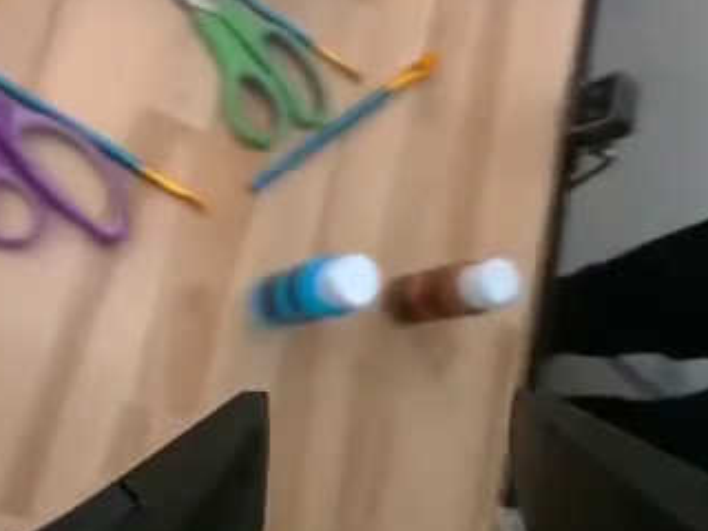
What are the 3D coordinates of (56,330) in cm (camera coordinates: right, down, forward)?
(-16.0, 3.5, 37.7)

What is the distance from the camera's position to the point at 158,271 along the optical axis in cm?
41.0

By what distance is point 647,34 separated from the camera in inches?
82.11

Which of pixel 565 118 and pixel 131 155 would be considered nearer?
pixel 131 155

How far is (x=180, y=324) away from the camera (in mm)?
413

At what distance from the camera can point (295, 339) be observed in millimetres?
449

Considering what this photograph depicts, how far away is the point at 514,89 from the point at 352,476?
0.33 metres

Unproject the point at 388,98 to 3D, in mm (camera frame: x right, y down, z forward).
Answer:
(23, -117, 509)

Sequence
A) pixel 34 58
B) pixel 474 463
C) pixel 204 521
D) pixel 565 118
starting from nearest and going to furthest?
1. pixel 204 521
2. pixel 34 58
3. pixel 474 463
4. pixel 565 118

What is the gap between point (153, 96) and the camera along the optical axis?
42.3cm

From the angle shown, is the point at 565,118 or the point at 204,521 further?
the point at 565,118

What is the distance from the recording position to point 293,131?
0.47 meters

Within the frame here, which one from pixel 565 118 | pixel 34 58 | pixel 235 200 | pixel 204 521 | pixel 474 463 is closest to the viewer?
pixel 204 521

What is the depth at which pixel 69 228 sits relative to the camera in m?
0.39

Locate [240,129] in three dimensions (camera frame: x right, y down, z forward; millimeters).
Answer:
(-71, -84, 444)

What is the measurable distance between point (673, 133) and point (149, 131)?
1984mm

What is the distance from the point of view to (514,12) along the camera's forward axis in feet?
1.93

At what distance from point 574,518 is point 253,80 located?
0.41 metres

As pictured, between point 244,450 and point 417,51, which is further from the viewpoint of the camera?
point 417,51

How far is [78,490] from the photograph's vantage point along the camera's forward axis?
372 mm

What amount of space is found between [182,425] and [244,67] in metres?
0.22

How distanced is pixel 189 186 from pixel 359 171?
12.1cm

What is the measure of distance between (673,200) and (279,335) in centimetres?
187.8
